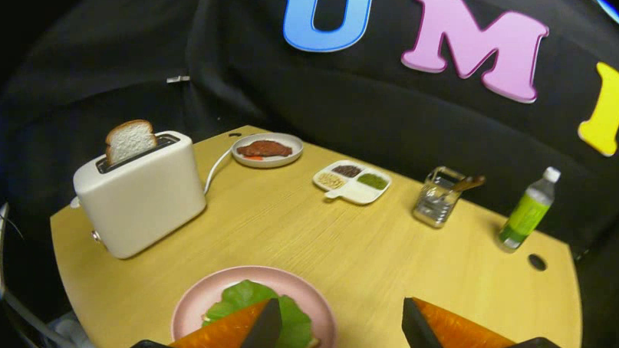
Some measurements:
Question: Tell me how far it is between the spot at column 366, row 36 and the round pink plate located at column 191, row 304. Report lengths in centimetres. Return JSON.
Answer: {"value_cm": 75.0}

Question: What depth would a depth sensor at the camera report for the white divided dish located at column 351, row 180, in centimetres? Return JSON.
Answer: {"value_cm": 55.4}

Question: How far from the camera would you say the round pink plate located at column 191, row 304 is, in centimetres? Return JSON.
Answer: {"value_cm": 25.3}

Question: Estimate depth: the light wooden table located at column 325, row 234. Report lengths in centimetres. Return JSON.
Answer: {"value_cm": 41.1}

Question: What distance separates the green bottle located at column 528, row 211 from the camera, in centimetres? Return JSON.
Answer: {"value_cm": 31.8}

